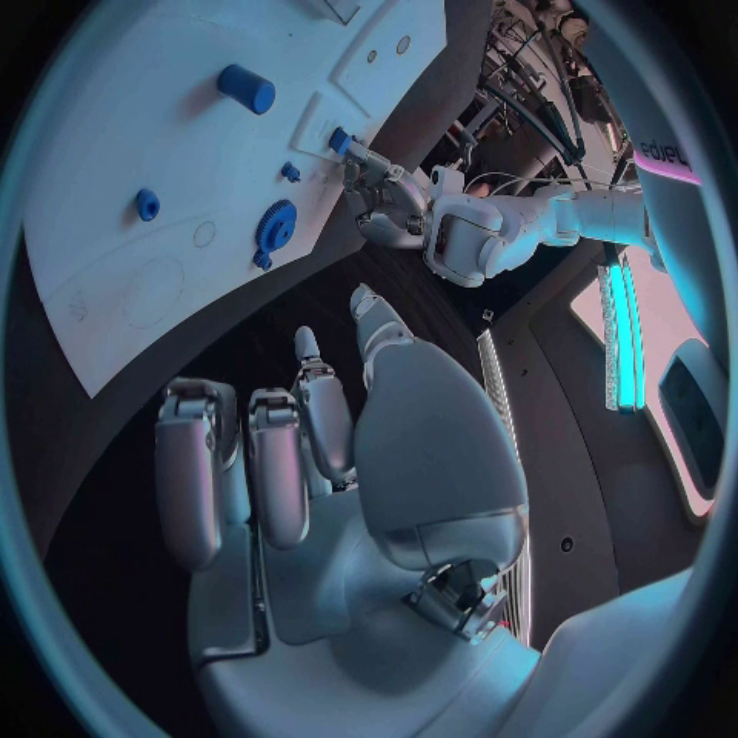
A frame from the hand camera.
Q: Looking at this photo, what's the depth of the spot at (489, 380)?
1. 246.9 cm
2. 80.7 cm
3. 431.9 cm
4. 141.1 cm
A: 1. 246.9 cm
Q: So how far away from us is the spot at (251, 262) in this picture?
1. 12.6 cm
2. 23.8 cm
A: 2. 23.8 cm
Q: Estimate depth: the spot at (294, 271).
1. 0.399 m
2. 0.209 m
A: 1. 0.399 m
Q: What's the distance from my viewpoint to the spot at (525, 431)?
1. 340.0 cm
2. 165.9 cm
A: 2. 165.9 cm
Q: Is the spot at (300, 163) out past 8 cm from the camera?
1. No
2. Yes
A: 2. Yes
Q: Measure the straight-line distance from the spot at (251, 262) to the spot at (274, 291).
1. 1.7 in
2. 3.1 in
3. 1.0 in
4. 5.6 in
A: 4. 5.6 in
